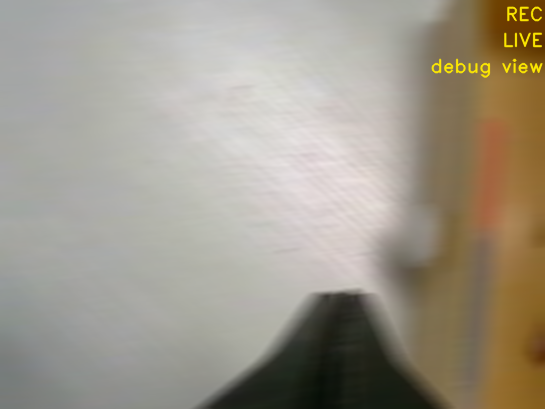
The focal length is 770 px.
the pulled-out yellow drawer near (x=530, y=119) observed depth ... 0.294 m
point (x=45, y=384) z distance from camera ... 0.279 m
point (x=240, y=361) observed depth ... 0.281 m
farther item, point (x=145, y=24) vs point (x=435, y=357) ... point (x=145, y=24)
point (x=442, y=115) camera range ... 0.273 m
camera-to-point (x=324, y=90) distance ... 0.296 m
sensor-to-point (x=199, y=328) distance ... 0.282 m
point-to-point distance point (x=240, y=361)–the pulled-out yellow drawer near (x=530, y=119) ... 0.146 m
